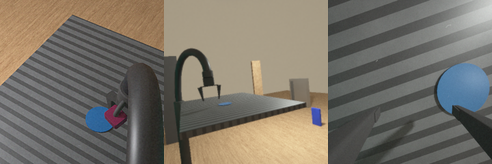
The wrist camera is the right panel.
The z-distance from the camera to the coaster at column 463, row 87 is 18.2 centimetres.
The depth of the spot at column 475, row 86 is 18.3 centimetres.
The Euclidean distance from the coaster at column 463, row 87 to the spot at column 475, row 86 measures 2.2 centimetres.
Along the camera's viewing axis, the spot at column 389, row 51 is 17.1 centimetres out.
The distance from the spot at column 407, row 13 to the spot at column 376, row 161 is 27.4 centimetres.
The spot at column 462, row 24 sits 17.0 centimetres from the camera.
